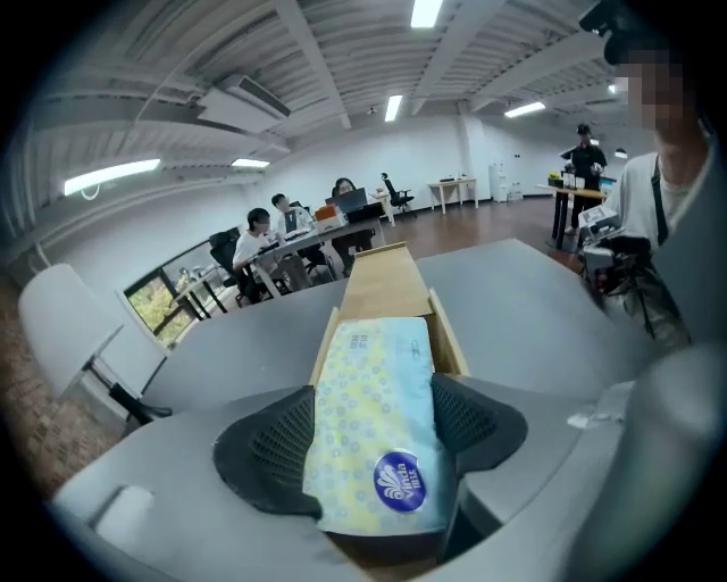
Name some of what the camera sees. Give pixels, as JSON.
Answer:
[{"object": "tissue pack", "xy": [369, 365]}, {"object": "wooden box", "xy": [449, 338]}]

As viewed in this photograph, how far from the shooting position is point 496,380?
177mm
